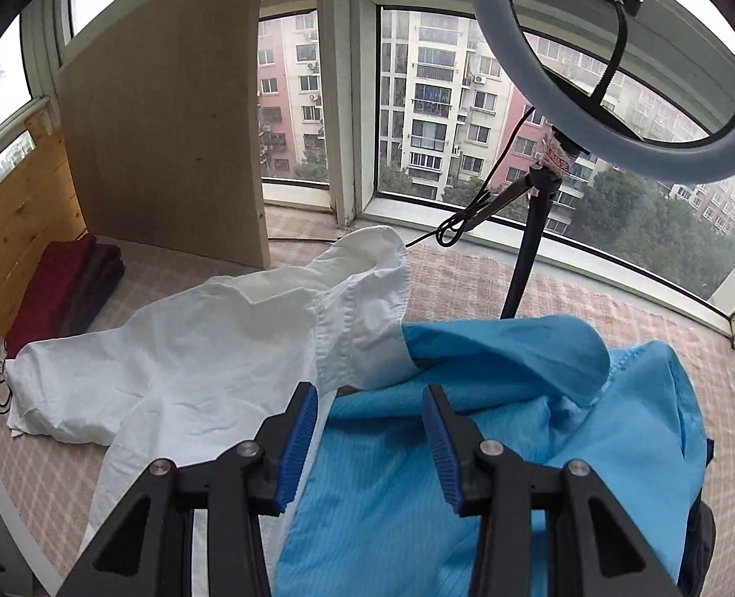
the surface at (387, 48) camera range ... 27 cm
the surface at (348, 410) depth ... 25 cm
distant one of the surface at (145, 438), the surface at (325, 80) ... The surface at (325, 80)
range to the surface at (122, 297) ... 34 cm
